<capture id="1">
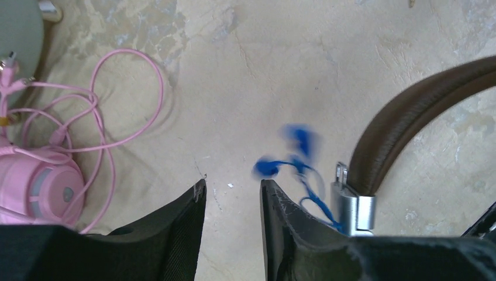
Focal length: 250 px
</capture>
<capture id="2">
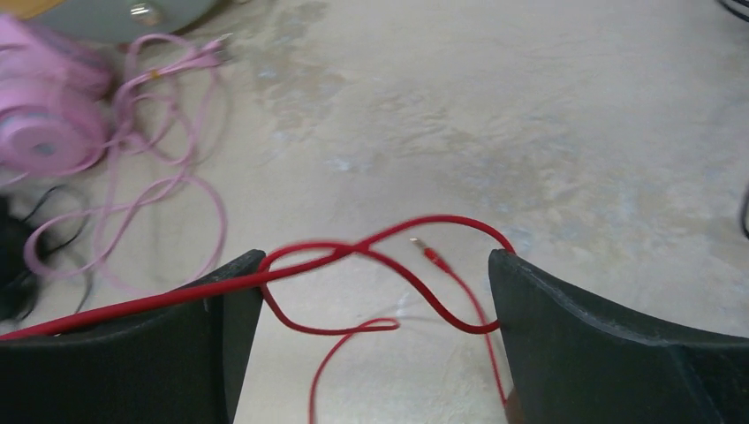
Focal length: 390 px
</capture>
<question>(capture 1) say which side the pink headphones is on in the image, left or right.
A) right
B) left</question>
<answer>B</answer>
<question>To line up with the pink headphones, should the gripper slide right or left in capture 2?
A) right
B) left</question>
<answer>B</answer>
